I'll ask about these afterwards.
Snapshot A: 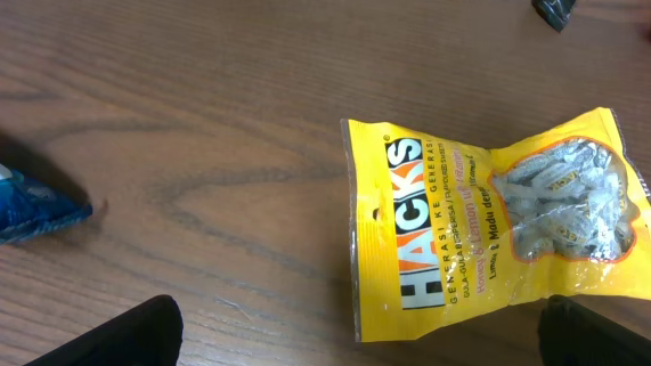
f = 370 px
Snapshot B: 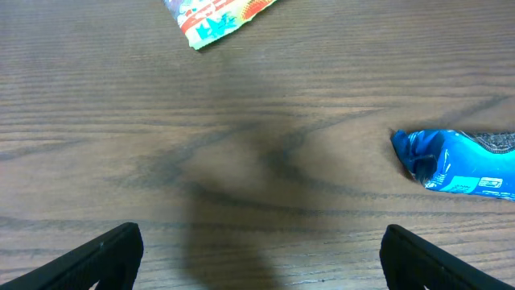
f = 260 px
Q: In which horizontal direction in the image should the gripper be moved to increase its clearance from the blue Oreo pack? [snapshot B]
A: left
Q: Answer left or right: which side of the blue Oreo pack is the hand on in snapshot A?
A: right
